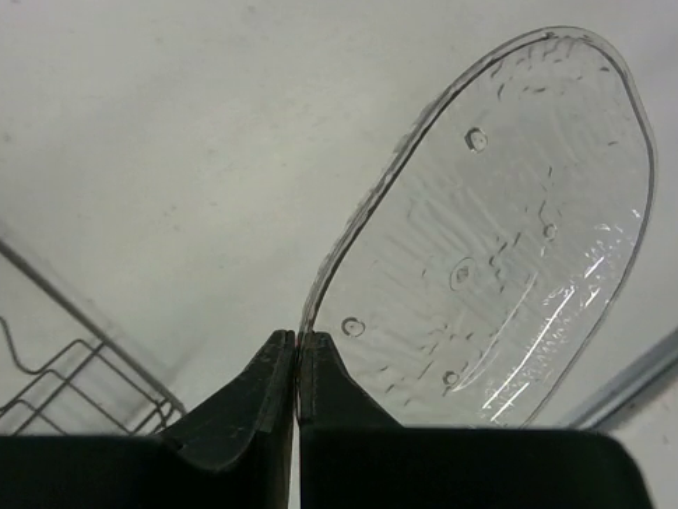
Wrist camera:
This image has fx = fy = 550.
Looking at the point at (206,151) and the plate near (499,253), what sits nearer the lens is the plate near (499,253).
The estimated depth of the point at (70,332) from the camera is 15.9 inches.
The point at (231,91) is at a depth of 16.9 inches.
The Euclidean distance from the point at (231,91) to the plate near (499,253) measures 12.3 inches.
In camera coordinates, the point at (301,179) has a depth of 17.4 inches.
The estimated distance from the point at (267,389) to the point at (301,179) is 13.8 inches.
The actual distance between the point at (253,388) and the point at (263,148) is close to 13.9 inches.
